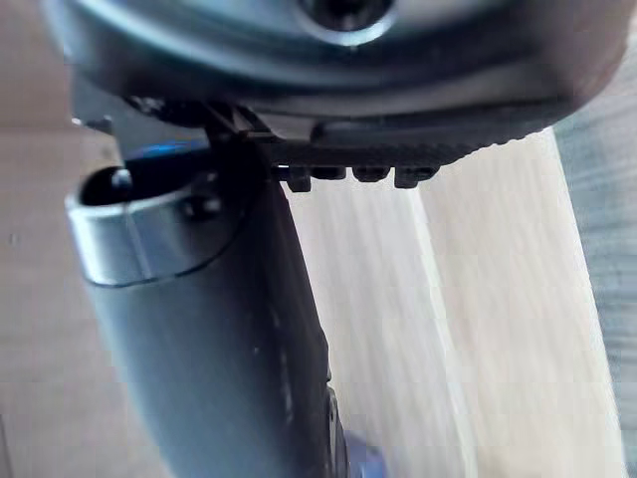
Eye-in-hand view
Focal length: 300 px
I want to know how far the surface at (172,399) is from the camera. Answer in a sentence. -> In camera coordinates, the surface at (172,399) has a depth of 61 mm.
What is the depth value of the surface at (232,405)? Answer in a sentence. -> From where the picture was taken, the surface at (232,405) is about 62 mm away.
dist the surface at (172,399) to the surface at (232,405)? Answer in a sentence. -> Taking depth into account, the surface at (172,399) and the surface at (232,405) are 12 mm apart.
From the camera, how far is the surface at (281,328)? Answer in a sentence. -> Judging by eye, the surface at (281,328) is 67 mm from the camera.
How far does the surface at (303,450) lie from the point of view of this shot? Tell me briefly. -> The surface at (303,450) sits 79 mm from the camera.
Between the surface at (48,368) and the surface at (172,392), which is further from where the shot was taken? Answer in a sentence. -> When the surface at (172,392) and the surface at (48,368) are compared by camera distance, the farther is the surface at (48,368).
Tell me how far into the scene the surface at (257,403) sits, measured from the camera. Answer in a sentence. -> Seen from the camera, the surface at (257,403) lies at a depth of 64 mm.
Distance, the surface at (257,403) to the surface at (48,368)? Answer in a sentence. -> Measured point to point, the surface at (257,403) and the surface at (48,368) are 495 mm apart.
